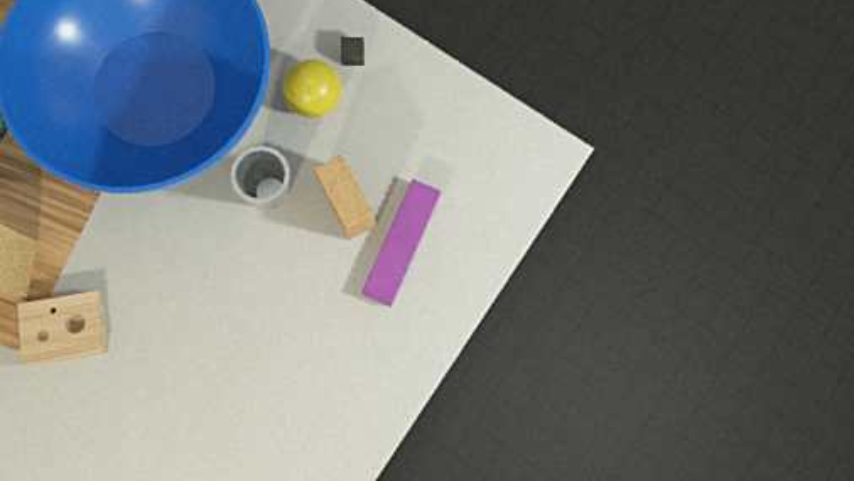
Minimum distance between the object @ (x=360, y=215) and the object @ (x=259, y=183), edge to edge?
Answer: Roughly 2 centimetres.
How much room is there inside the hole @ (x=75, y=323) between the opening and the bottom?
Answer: Roughly 1 centimetre.
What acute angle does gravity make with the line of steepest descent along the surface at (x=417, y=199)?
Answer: Roughly 90 degrees.
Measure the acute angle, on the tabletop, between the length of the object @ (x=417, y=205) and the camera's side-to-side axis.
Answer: Roughly 67 degrees.
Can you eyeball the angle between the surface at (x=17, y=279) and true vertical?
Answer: Roughly 0 degrees.
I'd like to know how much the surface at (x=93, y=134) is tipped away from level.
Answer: Roughly 36 degrees.
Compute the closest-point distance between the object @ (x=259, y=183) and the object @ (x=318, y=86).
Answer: Roughly 5 centimetres.
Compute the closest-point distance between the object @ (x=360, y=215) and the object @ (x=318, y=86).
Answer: Roughly 5 centimetres.
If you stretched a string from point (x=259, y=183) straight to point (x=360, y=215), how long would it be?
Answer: Roughly 12 centimetres.
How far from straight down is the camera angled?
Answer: Roughly 10 degrees.
